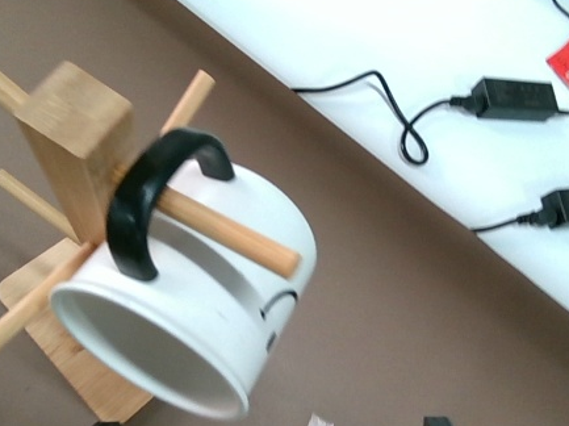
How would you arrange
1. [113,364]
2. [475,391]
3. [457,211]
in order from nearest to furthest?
[113,364], [475,391], [457,211]

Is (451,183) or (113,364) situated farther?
(451,183)

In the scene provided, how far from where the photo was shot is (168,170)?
0.579ft

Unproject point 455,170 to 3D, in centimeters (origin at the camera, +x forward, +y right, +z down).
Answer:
(61.1, 20.7, -5.1)

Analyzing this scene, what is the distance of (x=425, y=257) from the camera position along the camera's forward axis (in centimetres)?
55.2

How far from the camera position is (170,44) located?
0.575m

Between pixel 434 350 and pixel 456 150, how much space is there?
9.85 inches

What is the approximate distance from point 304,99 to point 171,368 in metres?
0.417

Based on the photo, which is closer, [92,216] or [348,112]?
[92,216]

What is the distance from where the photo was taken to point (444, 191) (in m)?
0.598

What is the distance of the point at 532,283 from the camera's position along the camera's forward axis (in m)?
0.577

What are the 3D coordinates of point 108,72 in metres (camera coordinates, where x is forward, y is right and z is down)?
(0.545, -0.183, -0.145)

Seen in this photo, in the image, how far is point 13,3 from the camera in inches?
21.80

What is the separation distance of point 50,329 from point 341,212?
0.299 meters

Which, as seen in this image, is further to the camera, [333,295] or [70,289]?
[333,295]

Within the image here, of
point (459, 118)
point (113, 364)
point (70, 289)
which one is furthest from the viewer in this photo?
point (459, 118)

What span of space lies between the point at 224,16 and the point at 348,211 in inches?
10.87

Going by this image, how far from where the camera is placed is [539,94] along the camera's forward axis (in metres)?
0.649

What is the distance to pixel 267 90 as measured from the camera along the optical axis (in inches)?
22.92

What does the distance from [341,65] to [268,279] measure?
0.470 meters

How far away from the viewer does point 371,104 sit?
0.616 meters

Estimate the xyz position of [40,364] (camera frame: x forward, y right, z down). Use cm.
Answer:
(43.2, -20.7, 12.9)

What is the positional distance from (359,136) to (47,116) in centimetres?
47.1
